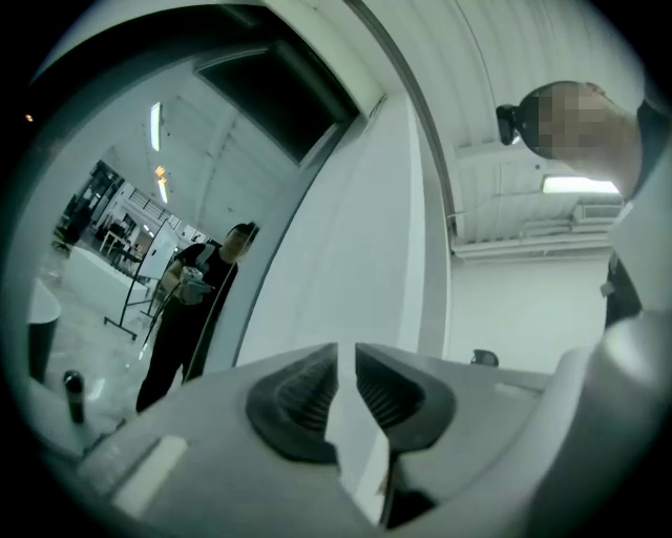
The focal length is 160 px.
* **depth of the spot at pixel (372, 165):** 34.4 cm.
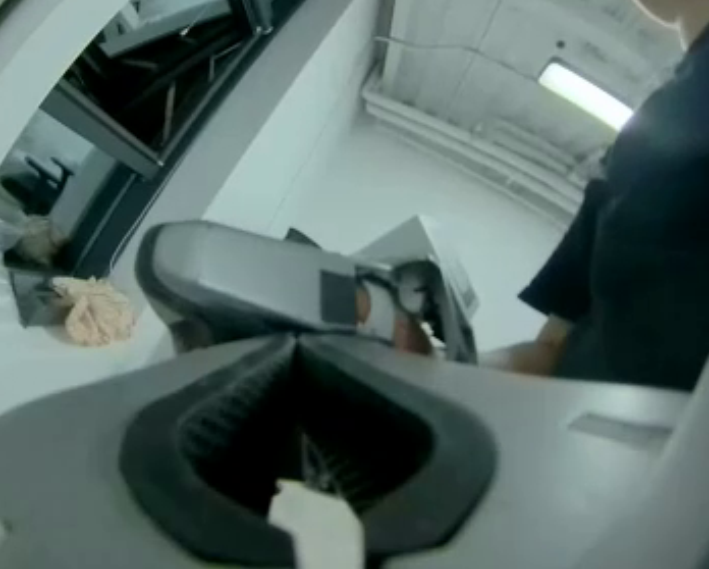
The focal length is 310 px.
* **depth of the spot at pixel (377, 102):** 210.6 cm.
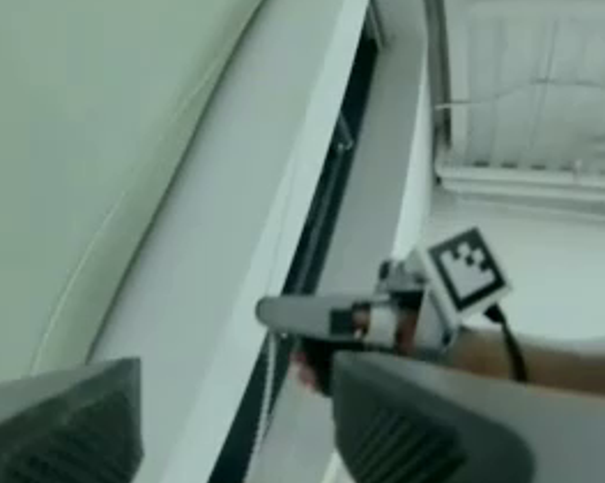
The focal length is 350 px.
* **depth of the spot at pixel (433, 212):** 263.9 cm.
